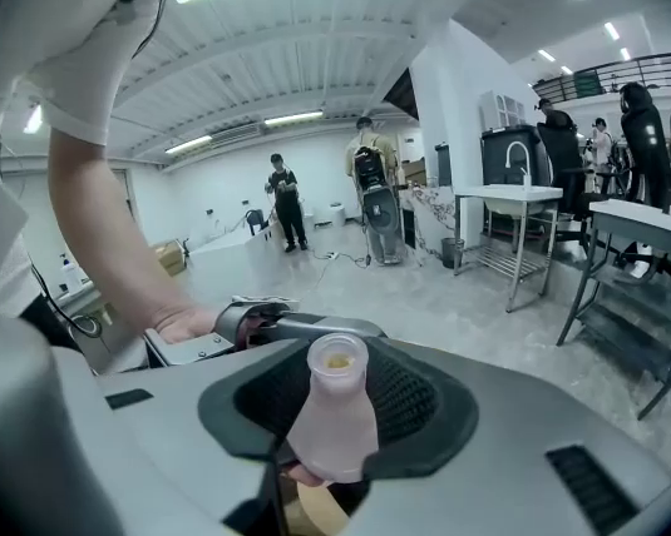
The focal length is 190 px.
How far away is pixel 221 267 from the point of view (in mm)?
1914

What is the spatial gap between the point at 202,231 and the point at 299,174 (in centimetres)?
326.7

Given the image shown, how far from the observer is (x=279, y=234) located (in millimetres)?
3098

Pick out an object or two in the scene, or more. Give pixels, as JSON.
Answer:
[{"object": "small container", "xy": [334, 420]}]

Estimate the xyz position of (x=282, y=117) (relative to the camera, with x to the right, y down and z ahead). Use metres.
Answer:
(-1.079, -3.006, 3.036)

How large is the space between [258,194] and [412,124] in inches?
190.06

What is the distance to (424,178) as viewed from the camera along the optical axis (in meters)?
2.704

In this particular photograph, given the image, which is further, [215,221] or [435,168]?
[215,221]

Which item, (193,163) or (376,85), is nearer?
(376,85)

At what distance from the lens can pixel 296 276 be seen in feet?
7.526

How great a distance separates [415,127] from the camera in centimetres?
433.6

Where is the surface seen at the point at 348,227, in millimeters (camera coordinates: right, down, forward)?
(307, -999, 4563)

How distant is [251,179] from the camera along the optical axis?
4518 millimetres

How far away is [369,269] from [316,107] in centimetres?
379.9

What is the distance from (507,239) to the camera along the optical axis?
4.527 ft

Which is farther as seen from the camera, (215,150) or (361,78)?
(215,150)

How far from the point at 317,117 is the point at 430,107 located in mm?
2997

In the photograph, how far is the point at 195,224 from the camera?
15.511ft
